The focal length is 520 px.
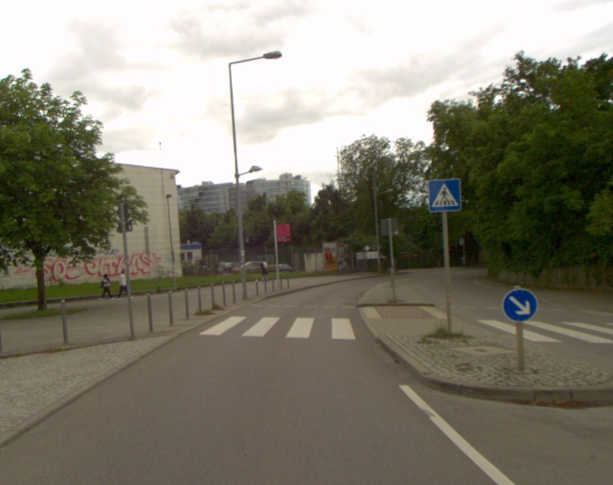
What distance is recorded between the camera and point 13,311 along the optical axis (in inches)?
1013

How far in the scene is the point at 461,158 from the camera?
40027 mm

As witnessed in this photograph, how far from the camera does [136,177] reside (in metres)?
39.0

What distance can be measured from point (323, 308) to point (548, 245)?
39.1 ft

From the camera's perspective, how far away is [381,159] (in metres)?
52.7

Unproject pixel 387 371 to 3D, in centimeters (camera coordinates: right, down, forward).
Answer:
(125, 213, 859)

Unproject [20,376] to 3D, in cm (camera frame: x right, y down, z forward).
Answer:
(-459, 213, 754)

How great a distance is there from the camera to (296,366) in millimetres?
8995

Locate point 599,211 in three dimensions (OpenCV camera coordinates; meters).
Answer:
(9.88, -0.98, 19.49)

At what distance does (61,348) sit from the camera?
34.2ft

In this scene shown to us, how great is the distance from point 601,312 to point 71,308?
22813 mm

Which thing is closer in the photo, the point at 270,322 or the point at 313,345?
the point at 313,345

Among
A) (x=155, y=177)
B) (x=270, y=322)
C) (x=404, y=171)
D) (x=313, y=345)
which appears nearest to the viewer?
(x=313, y=345)

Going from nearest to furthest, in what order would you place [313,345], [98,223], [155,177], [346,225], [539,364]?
[539,364]
[313,345]
[98,223]
[155,177]
[346,225]

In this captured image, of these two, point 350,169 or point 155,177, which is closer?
point 155,177

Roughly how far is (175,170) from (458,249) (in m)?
44.3

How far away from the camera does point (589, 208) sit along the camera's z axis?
71.5 feet

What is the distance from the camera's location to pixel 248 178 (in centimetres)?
2185

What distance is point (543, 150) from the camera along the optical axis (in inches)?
891

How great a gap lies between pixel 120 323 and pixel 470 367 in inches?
454

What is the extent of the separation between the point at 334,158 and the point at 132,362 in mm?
47074

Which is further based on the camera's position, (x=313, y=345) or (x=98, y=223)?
(x=98, y=223)

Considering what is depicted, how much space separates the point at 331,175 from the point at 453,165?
1440 cm
